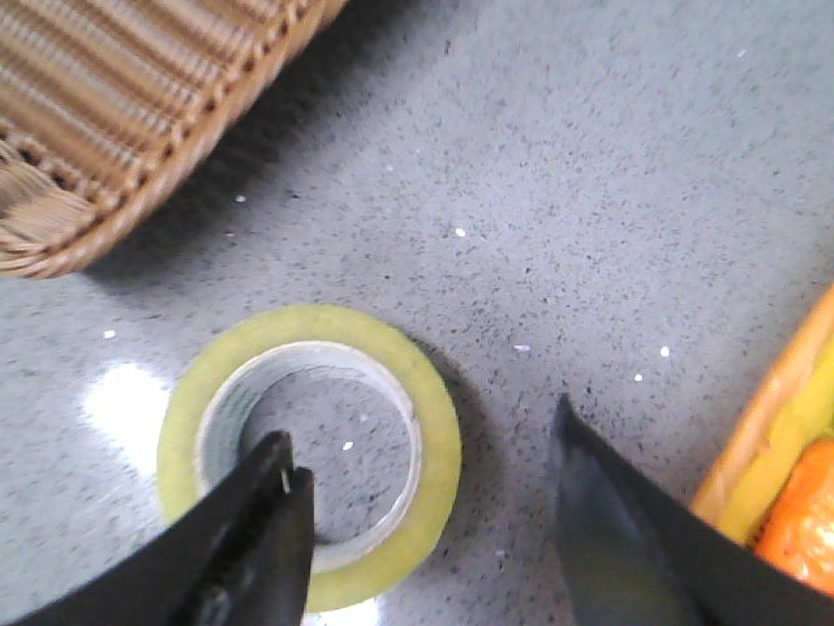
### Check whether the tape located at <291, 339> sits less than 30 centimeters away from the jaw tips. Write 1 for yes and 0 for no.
1

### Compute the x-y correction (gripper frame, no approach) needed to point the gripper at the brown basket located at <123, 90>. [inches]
Left by 5.5 inches and up by 2.2 inches.

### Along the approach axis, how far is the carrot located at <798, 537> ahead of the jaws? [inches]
About 3.8 inches.

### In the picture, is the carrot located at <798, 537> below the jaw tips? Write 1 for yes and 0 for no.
1.

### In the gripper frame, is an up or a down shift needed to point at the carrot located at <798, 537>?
Down.

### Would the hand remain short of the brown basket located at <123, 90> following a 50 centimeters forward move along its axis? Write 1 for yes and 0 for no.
0

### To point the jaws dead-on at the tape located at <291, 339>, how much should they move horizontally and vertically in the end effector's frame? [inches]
Left by 2.0 inches and down by 1.1 inches.

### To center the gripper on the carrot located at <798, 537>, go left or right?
Right.

